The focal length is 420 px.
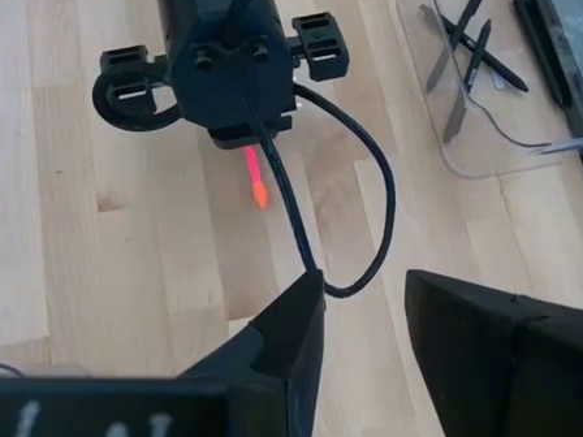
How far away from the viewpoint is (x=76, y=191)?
0.386 meters

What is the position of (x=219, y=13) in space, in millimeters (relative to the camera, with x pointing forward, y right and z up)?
(194, -32, 93)

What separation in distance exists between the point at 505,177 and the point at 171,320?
350 mm

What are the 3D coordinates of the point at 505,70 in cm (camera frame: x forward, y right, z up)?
(43.8, 23.1, 15.9)

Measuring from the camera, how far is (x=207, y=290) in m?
0.374

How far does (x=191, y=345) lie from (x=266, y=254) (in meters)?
0.099

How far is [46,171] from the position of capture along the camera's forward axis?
0.389 metres

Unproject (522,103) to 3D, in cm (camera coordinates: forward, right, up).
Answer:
(43.9, 25.0, 12.5)

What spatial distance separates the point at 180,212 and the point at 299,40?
0.180 m

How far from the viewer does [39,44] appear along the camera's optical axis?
0.417 meters

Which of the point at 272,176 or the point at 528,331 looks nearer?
the point at 528,331

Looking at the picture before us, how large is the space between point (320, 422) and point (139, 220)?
23.4 centimetres

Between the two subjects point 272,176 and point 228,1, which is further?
point 272,176

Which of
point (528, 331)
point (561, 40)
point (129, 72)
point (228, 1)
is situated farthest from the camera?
point (561, 40)

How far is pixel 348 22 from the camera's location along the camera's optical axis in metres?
0.446

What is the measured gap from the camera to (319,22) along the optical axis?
0.330 metres

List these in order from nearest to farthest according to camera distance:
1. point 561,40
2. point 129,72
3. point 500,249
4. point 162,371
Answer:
1. point 129,72
2. point 162,371
3. point 500,249
4. point 561,40

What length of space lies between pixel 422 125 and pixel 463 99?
0.058 m

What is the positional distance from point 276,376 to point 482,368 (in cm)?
3.4

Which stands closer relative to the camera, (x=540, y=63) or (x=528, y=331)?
(x=528, y=331)

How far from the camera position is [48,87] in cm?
40.7

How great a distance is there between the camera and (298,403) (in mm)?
70

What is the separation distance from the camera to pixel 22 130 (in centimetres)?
39.6
